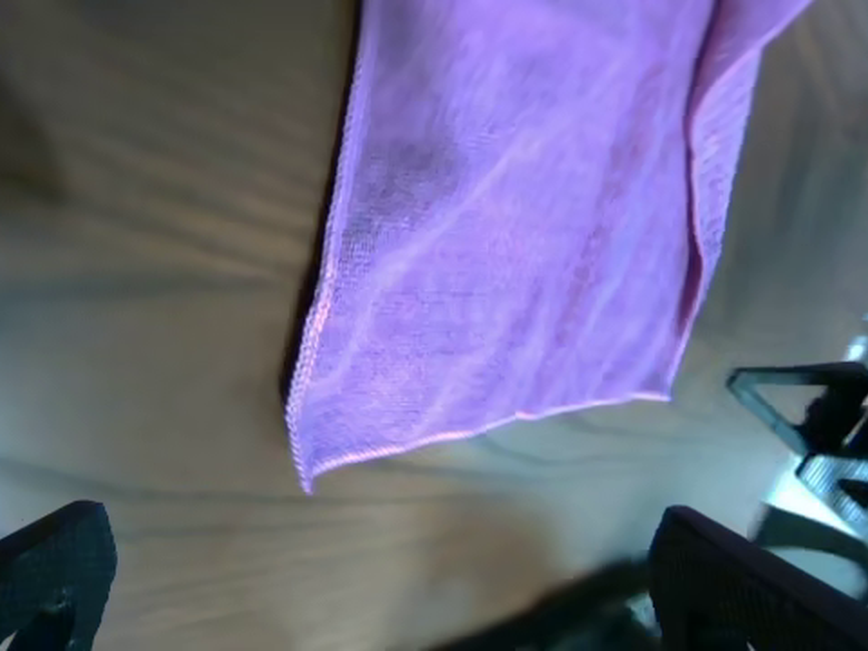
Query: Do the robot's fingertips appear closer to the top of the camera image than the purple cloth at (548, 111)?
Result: No.
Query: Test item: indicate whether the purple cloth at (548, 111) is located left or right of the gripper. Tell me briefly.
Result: Right, that's it.
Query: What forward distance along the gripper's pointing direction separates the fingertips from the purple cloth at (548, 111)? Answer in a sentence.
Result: I'd say 5.9 in.
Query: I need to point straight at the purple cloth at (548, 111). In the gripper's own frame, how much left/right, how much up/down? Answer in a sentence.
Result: You'd move 2.5 in to the right and 1.9 in up.
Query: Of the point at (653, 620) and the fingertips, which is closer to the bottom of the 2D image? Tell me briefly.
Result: The point at (653, 620) is nearer the bottom of the 2D image than the fingertips.
